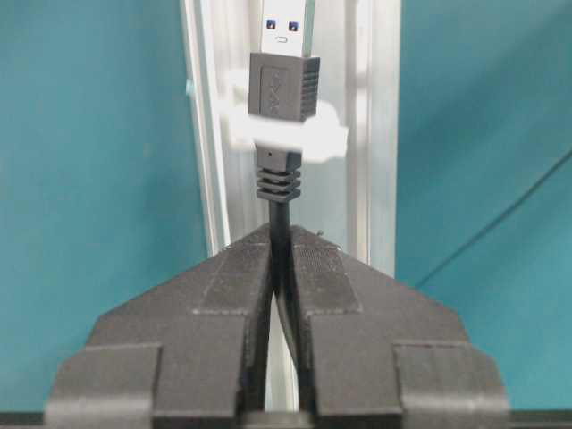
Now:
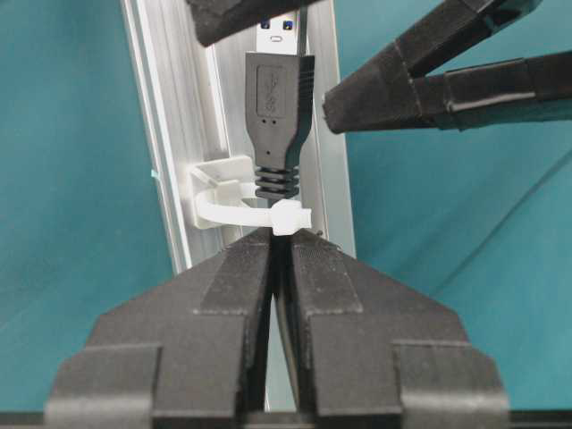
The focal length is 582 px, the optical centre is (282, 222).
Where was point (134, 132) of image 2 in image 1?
[171, 41]
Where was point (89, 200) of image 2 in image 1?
[118, 113]
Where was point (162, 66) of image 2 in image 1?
out of view
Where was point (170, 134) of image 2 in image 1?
[213, 41]
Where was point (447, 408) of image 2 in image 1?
on the gripper
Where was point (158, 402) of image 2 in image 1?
on the gripper
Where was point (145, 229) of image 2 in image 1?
[175, 151]
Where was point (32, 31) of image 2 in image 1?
out of view
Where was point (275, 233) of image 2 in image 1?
moved
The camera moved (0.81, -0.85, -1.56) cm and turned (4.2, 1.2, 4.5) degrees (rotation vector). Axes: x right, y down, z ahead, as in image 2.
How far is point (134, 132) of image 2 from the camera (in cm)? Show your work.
Match in image 1: (171, 41)
Lens distortion: small
Corrected for the turn = (171, 41) rotated by (-4.2, -1.2, -4.5) degrees = (149, 96)
Disparity in y = 96 - 132 = -36 px
Pixels from centre = 96 - 222 = -126 px
Depth = (focal length × move down - pixels from centre × move ahead) / disparity = (582 × (-0.85) - (-126) × (-1.56)) / (-36) = (-494.7 - 196.56) / (-36) = -691.26 / (-36) = 19.2 cm
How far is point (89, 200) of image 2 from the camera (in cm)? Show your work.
Match in image 1: (118, 113)
Lens distortion: small
Corrected for the turn = (118, 113) rotated by (-4.2, -1.2, -4.5) degrees = (100, 170)
Disparity in y = 170 - 200 = -30 px
Pixels from centre = 170 - 222 = -52 px
Depth = (focal length × move down - pixels from centre × move ahead) / disparity = (582 × (-0.85) - (-52) × (-1.56)) / (-30) = (-494.7 - 81.12) / (-30) = -575.82 / (-30) = 19.2 cm
